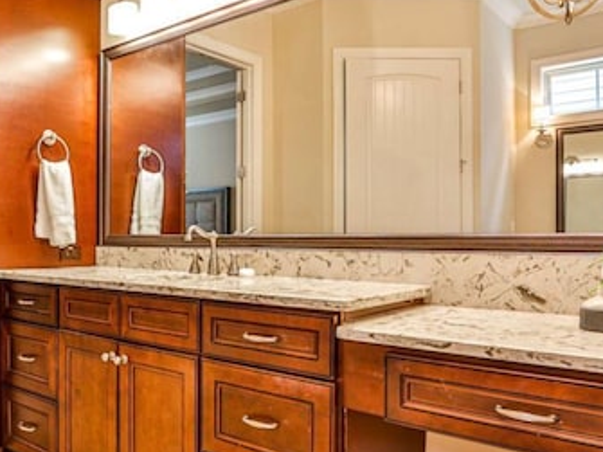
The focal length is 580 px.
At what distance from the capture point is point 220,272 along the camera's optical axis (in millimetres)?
2320

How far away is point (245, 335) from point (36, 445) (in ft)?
3.96

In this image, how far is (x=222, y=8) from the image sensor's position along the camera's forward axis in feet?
7.83

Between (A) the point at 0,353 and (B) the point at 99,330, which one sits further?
(A) the point at 0,353

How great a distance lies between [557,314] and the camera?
1.66 m

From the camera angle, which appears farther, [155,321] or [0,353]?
[0,353]

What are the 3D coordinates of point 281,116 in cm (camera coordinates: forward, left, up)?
(223, 8, 41)

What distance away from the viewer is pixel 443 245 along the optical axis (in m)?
1.86

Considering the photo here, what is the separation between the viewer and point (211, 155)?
8.02 feet

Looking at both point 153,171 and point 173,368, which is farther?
point 153,171

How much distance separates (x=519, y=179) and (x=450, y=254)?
0.28 meters

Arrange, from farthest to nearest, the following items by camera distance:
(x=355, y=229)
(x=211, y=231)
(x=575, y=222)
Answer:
(x=211, y=231) → (x=355, y=229) → (x=575, y=222)

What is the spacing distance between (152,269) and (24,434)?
2.88ft

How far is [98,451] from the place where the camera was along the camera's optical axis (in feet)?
6.26

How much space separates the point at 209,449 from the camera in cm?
162

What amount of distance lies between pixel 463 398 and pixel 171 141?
5.93ft

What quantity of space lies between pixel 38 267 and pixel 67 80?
35.4 inches

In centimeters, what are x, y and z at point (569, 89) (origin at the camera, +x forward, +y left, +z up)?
(172, -71, 37)

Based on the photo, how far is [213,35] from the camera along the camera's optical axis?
2.45 m

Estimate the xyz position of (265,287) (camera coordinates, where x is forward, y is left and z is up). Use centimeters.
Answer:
(175, 11, -19)

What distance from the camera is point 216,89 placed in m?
2.44

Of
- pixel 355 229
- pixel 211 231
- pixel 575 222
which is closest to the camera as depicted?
pixel 575 222

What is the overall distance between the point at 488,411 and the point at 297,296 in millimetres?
507
